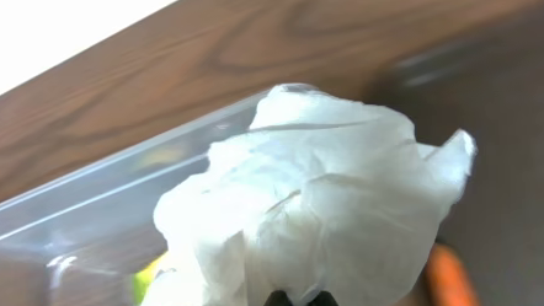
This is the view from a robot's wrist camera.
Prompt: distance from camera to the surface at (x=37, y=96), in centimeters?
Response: Approximately 49.2 cm.

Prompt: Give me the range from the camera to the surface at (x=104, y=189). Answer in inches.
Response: It's 11.8 in away.

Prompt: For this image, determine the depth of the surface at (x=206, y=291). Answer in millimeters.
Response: 94 mm.

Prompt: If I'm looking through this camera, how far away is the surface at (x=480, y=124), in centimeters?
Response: Around 27.0 cm.

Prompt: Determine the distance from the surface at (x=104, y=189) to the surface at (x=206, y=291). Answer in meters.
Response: Roughly 0.231 m.

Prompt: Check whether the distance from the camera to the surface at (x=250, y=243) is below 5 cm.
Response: No

